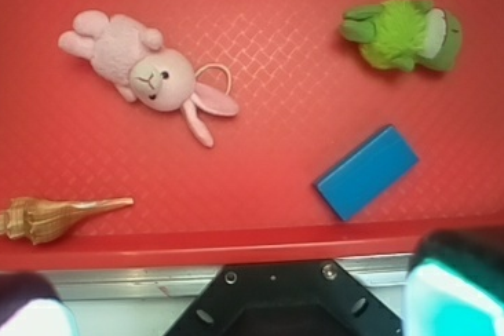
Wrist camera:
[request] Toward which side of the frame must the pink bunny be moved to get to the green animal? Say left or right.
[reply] Right.
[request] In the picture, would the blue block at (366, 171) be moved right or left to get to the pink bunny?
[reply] Left.
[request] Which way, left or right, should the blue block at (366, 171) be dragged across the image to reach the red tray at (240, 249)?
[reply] Left.
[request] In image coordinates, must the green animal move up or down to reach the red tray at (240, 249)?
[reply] Down.
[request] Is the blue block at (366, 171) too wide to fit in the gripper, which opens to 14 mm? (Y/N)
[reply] Y.
